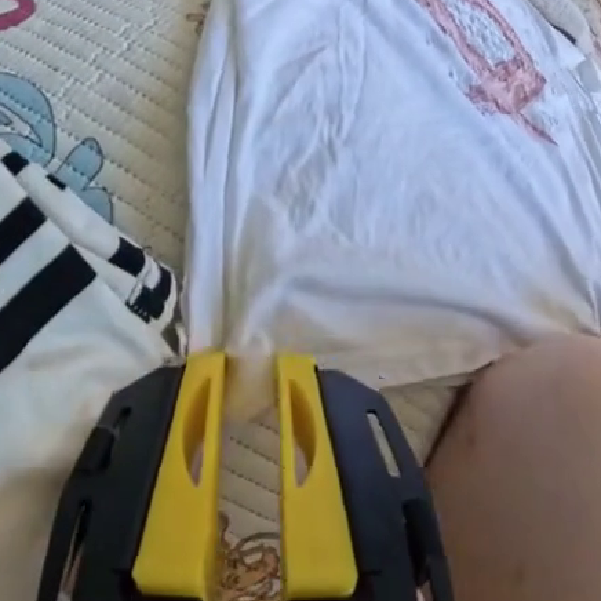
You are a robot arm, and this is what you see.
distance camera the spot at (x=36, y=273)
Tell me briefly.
Somewhere near 9 cm.

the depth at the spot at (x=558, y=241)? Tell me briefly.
Maybe 30 cm.

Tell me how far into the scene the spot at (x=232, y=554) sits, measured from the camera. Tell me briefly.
I'd estimate 15 cm.

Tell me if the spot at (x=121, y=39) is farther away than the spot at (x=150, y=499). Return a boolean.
true

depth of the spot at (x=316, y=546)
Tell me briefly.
It's about 6 cm away.

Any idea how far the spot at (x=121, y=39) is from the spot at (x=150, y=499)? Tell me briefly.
Approximately 22 cm.

